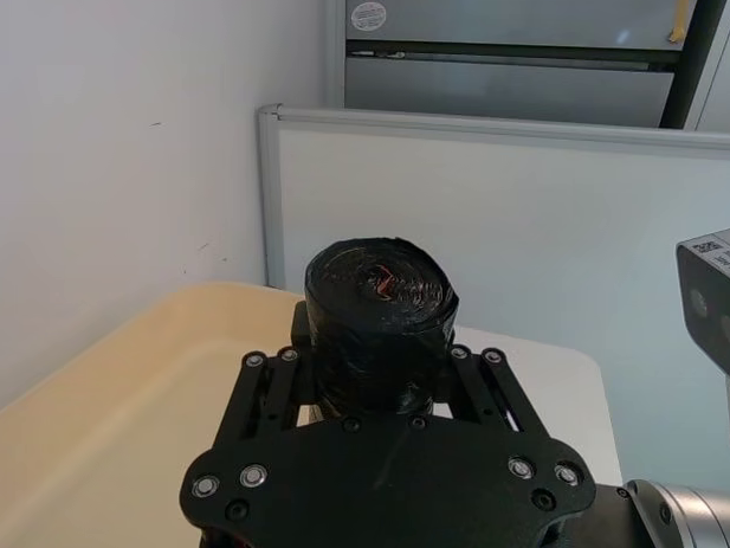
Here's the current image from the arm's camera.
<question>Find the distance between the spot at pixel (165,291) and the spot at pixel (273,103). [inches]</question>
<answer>around 13.9 in</answer>
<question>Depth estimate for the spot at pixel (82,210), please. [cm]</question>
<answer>around 43.8 cm</answer>
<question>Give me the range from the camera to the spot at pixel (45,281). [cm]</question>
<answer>around 41.4 cm</answer>
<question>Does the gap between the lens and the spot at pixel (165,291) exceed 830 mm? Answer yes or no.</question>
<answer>no</answer>
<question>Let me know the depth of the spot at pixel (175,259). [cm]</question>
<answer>around 58.1 cm</answer>
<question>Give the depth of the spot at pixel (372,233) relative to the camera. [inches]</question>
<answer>around 28.8 in</answer>
